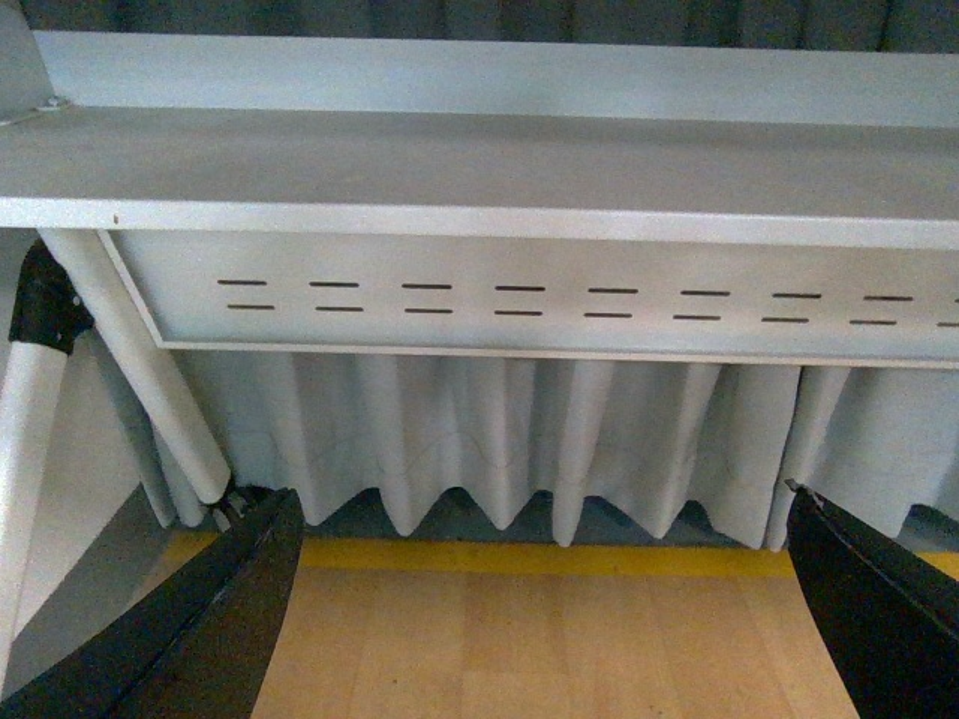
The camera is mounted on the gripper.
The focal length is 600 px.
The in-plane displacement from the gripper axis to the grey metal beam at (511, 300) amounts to 0.021 meters right and 0.147 meters down.
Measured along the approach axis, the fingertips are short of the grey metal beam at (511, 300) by 0.419 meters.
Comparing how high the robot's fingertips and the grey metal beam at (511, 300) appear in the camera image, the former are lower.
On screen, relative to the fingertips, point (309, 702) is lower.
